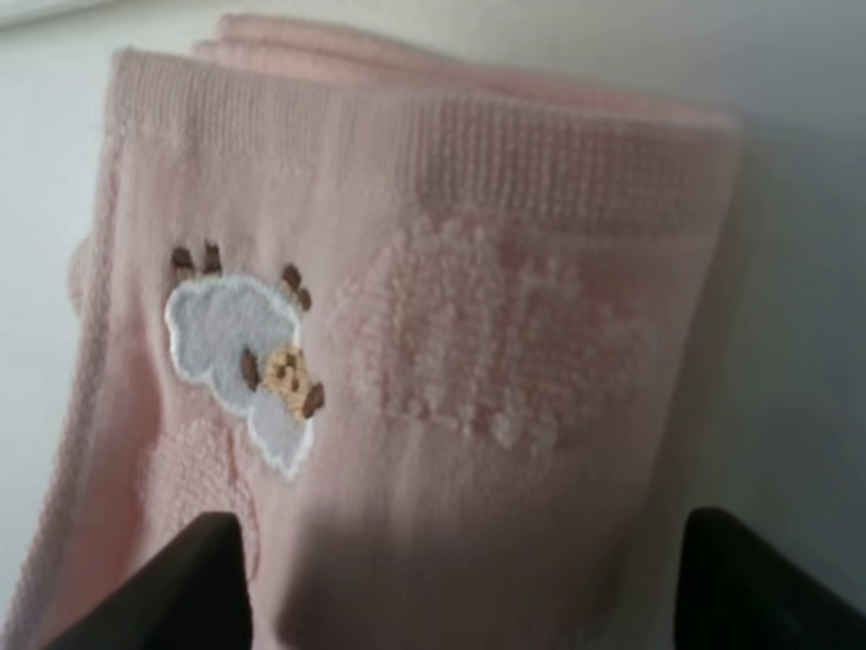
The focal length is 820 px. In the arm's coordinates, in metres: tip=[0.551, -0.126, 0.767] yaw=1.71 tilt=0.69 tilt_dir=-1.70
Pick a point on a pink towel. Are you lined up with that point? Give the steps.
Pink towel: at (386, 290)
Going straight down, the gripper lands at: (453, 532)
Error right in the picture ~ -0.005 m
Error up in the picture ~ 0.037 m
Picture right, in the arm's axes = (cos(yaw), sin(yaw)) = (cos(1.71), sin(1.71)) = (-0.139, 0.990)
Picture up, in the arm's axes = (-sin(yaw), cos(yaw)) = (-0.990, -0.139)
Move = error right * picture right + error up * picture up = -0.005 * (-0.139, 0.990) + 0.037 * (-0.990, -0.139) = (-0.036, -0.010) m
Goal = tip + move = (0.551, -0.126) + (-0.036, -0.010) = (0.515, -0.136) m
Distance to move = sqrt((-0.036)**2 + (-0.010)**2) = 0.037 m
Lined up (within 0.02 m)? 0.037 >= 0.02, so no
